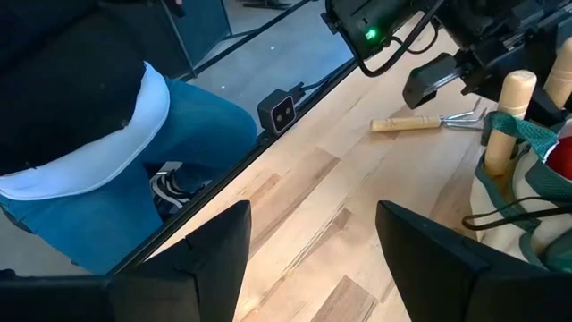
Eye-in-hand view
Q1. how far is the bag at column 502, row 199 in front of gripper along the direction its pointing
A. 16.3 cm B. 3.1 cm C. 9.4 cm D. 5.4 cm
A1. C

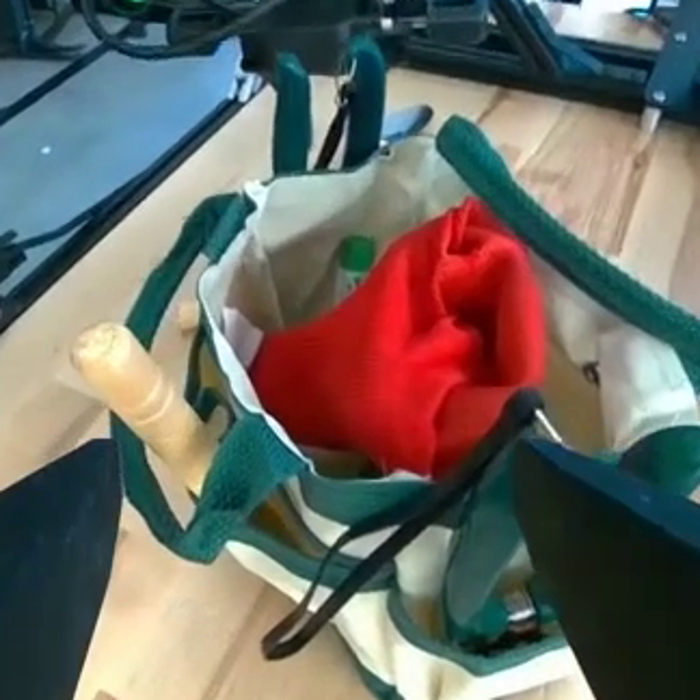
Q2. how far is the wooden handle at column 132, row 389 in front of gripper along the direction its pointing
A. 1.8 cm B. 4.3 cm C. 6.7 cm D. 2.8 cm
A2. C

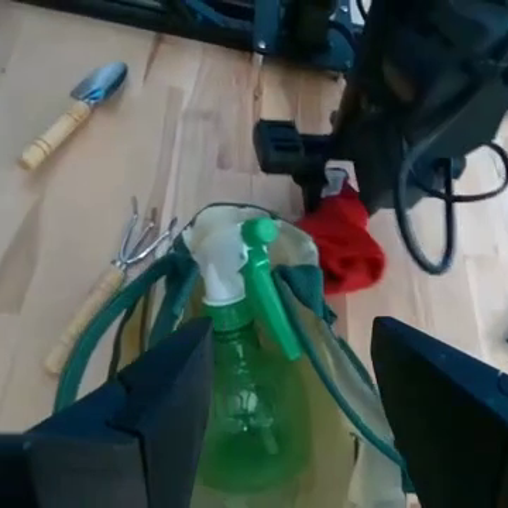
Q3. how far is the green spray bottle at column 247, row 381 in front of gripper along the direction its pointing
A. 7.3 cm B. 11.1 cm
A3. B

